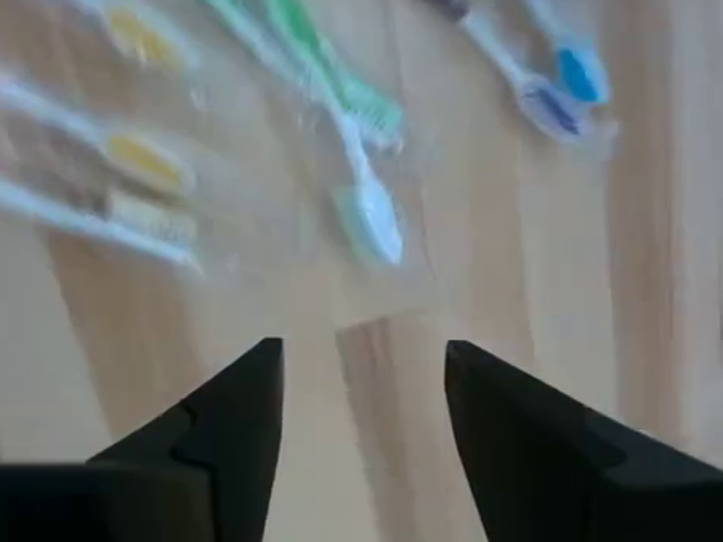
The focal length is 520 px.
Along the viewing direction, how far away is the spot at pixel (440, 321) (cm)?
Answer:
21.9 centimetres.
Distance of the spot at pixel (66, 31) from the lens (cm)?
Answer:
15.0 centimetres.
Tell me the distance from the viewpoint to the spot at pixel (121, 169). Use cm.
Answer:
16.3 centimetres.
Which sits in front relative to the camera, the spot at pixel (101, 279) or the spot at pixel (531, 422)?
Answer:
The spot at pixel (531, 422).
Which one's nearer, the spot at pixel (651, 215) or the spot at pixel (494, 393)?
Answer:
The spot at pixel (494, 393).
